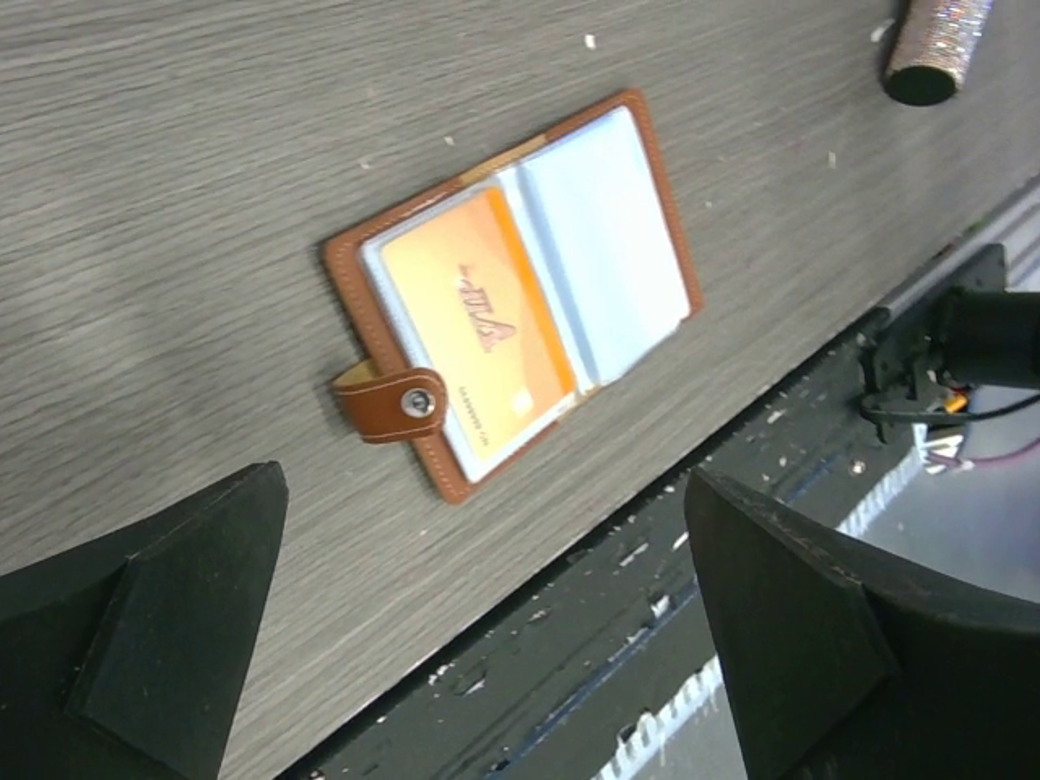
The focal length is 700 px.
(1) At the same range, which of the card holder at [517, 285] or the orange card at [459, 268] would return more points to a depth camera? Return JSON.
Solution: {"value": "the card holder"}
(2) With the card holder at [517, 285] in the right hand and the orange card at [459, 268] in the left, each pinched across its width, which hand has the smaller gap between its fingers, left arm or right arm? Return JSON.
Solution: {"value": "left arm"}
